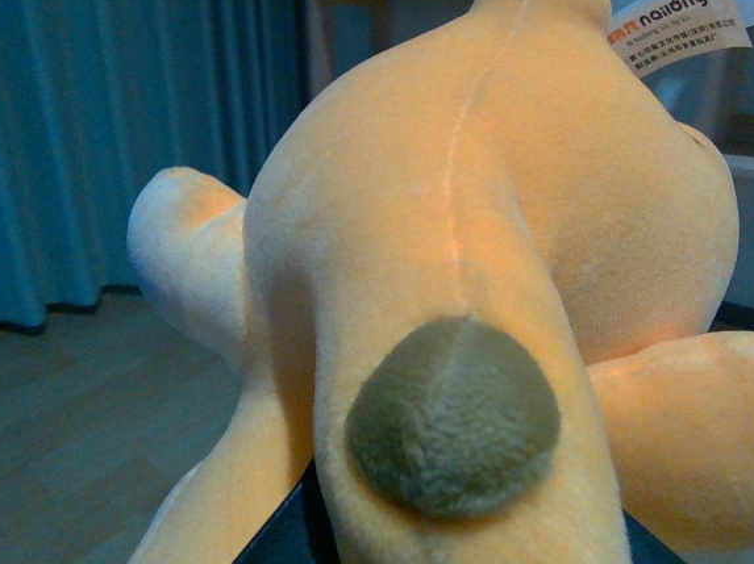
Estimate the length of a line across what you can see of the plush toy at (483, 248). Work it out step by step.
Actual size: about 15.6 cm
Endpoints: (130, 248), (736, 248)
Size in the image = 736 - 130 = 606 px
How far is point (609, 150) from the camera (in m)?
0.108
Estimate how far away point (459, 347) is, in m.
0.064
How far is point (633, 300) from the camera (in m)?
0.108
